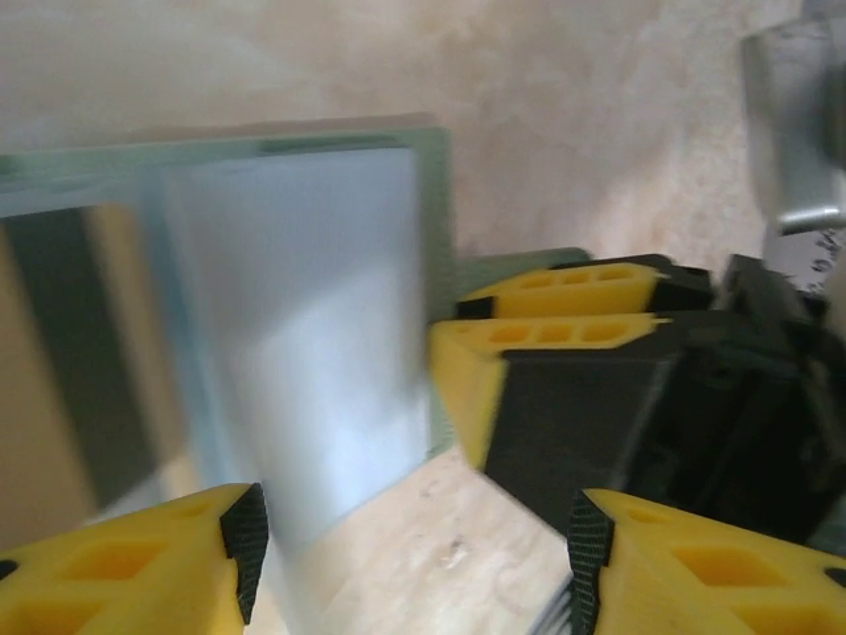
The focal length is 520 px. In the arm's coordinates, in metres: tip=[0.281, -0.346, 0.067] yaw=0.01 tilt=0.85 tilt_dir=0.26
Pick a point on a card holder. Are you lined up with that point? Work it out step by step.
Card holder: at (306, 332)
Where the gripper would land if lowered straight down: (277, 431)
Offset right in the image ~ 0.009 m
Offset up in the image ~ 0.022 m
Image right, in the arm's axes = (cos(yaw), sin(yaw)) = (cos(0.01), sin(0.01)) = (1.000, 0.010)
Image up, in the arm's axes = (-sin(yaw), cos(yaw)) = (-0.010, 1.000)
Move = offset right * image right + offset up * image up = 0.009 * (1.000, 0.010) + 0.022 * (-0.010, 1.000) = (0.009, 0.022) m
Target = tip + move = (0.281, -0.346) + (0.009, 0.022) = (0.290, -0.324) m
Distance to move = sqrt(0.009**2 + 0.022**2) = 0.024 m
Lined up (within 0.02 m)? 0.024 >= 0.02, so no
